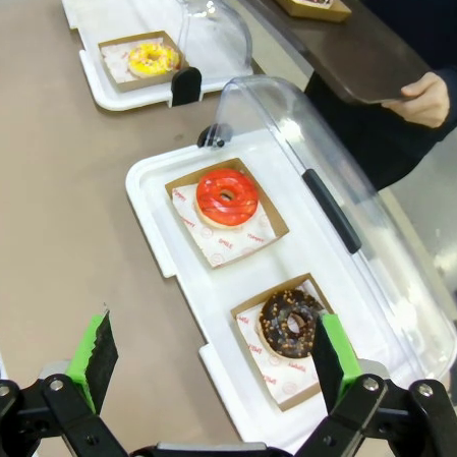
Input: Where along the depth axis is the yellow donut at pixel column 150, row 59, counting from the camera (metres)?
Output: About 0.639 metres from the camera.
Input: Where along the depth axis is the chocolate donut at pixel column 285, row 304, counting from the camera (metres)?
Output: About 0.456 metres from the camera.
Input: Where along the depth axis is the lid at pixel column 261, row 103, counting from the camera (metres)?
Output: About 0.411 metres from the camera.
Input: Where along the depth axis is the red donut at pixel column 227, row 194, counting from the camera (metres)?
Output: About 0.523 metres from the camera.
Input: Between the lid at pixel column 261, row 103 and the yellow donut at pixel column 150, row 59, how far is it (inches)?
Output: Somewhere around 12.9 inches.
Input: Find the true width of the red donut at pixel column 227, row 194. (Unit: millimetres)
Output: Roughly 87 millimetres.
